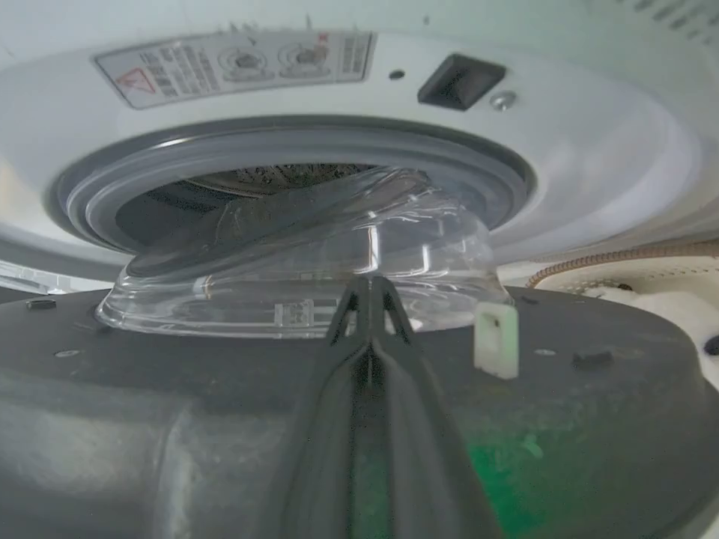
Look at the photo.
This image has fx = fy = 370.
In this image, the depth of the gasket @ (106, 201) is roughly 17.2 centimeters.
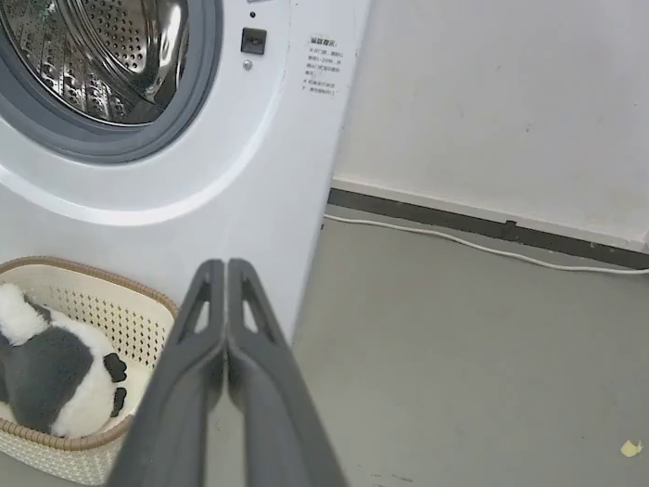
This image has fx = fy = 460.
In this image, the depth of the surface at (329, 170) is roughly 45.7 centimeters.
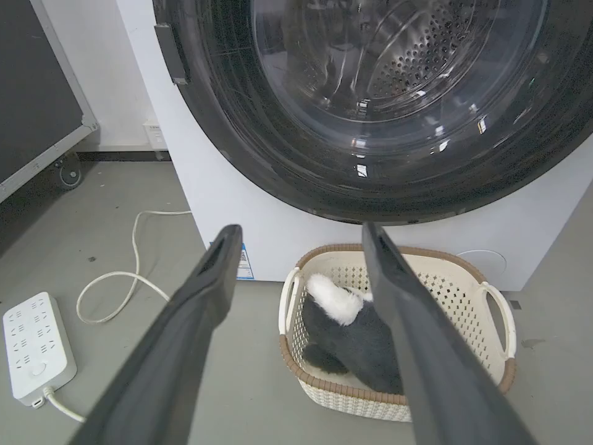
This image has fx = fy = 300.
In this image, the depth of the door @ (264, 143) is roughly 37.8 centimeters.
